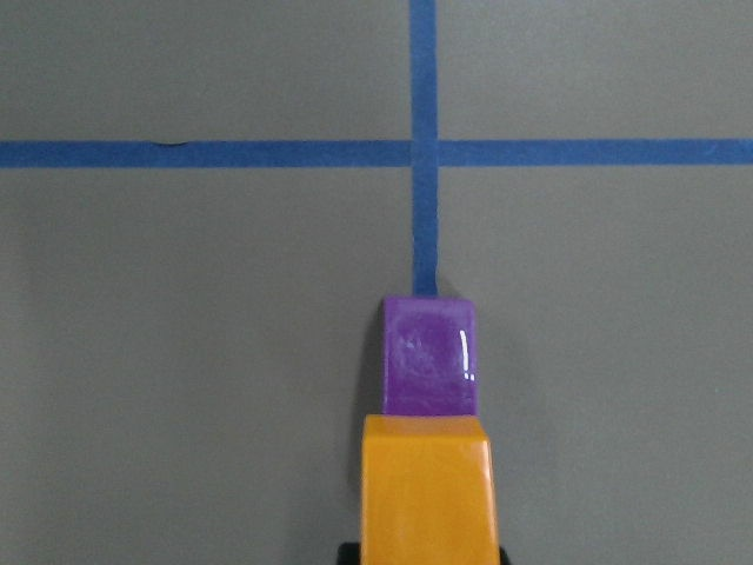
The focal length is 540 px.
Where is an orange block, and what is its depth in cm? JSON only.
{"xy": [426, 489], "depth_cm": 14.0}
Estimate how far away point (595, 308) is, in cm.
21.2
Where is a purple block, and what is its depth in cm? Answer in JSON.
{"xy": [428, 356], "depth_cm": 19.3}
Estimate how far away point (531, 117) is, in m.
0.208
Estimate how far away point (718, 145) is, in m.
0.210
